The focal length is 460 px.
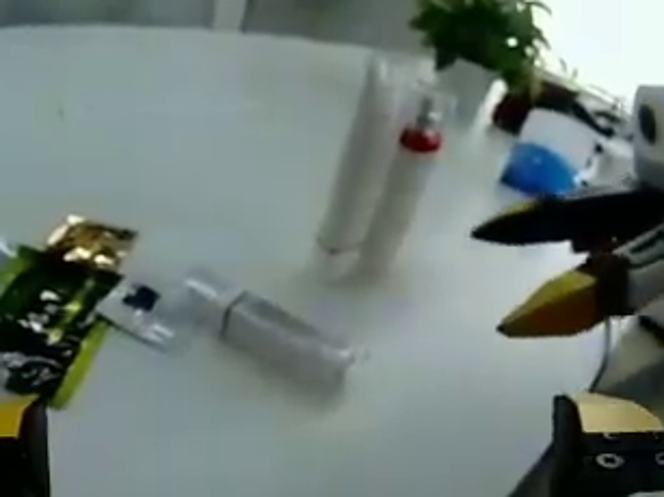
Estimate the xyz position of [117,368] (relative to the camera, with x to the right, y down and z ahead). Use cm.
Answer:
(-12.6, 7.5, 24.8)

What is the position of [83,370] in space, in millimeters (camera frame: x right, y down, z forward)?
(-144, 76, 236)

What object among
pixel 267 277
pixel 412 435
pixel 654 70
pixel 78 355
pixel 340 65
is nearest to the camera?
pixel 78 355

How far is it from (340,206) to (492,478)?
221mm

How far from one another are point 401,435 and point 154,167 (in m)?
0.354

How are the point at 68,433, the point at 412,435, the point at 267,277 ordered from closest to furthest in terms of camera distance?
the point at 68,433 → the point at 412,435 → the point at 267,277

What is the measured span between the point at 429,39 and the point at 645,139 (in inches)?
33.68

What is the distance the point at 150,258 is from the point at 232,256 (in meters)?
0.068

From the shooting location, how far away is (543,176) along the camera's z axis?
0.668 metres

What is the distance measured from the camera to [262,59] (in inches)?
37.49

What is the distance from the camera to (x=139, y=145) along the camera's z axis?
47.8cm

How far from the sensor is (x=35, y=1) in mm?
900

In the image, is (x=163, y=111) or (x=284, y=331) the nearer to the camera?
(x=284, y=331)

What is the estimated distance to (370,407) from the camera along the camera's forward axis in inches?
11.23

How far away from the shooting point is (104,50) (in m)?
0.745

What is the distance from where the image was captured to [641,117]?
218 millimetres

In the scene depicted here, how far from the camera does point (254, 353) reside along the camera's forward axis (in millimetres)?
291

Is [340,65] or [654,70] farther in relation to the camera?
[654,70]

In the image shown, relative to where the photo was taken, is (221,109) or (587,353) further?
(221,109)

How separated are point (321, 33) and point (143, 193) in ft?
9.662

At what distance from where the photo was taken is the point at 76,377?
0.231 m

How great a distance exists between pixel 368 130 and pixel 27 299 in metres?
0.260

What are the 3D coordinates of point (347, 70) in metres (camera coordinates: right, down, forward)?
(0.044, -0.444, 1.088)
